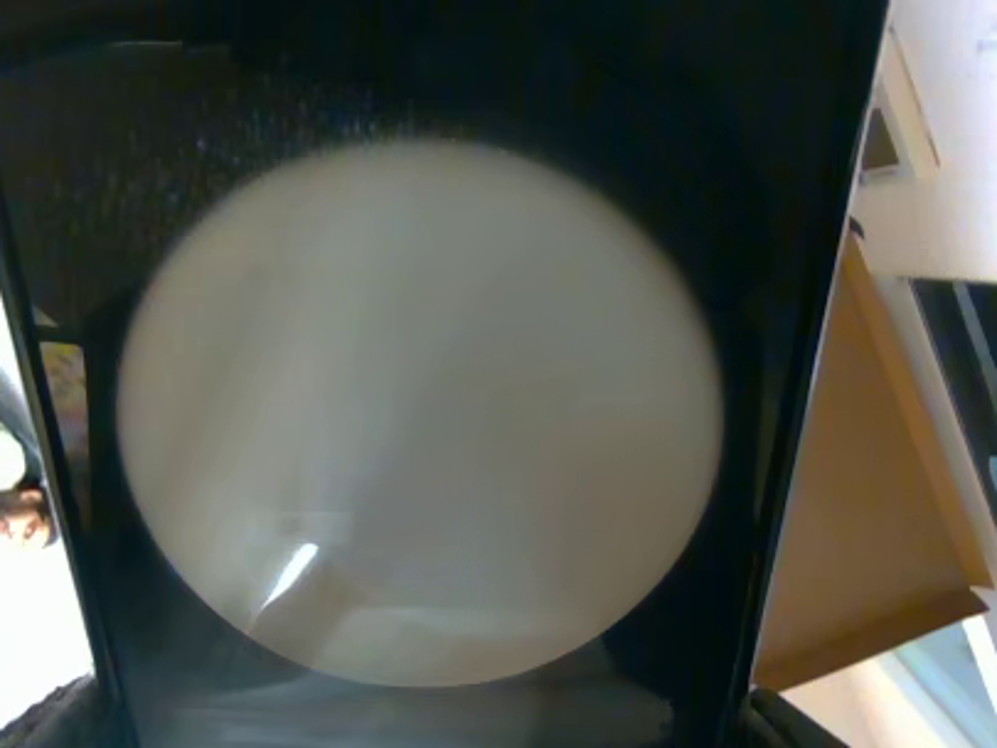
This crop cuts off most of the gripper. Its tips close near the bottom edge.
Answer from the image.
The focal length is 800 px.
How far apart are the jaw tips and the phone at column 414, row 444, in cm?
Answer: 3.8
